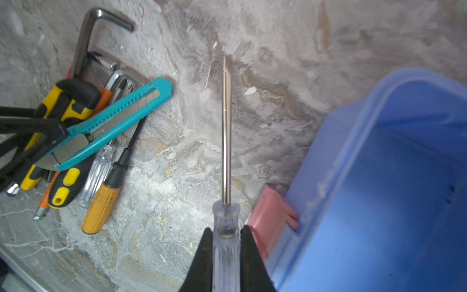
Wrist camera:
Depth to the teal utility knife at (90, 135), please. In centimeters, please. No need to be exact. Digits only.
17

How long is the teal utility knife at (90, 135), as best you can tell in centimeters? No need to be exact. Digits only.
15

How long is the handle at (103, 204) physically in centimeters? No need to be exact. Digits only.
5

